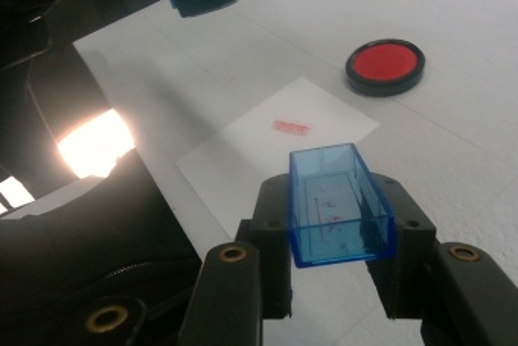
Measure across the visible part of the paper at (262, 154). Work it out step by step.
Actual size ~ 14.3 cm
Edges: (203, 200), (335, 99)
Size in the image = sqrt((335 - 203)**2 + (200 - 99)**2) = 166 px
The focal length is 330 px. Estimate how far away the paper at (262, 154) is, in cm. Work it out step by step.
Distance = focal length * actual size / size in the image = 330 * 14.3 / 166 = 28.4 cm
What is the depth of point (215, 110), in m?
0.322
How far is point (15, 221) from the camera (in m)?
0.253
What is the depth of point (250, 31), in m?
0.401
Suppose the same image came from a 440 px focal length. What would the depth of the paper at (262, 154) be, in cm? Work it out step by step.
Distance = focal length * actual size / size in the image = 440 * 14.3 / 166 = 37.9 cm
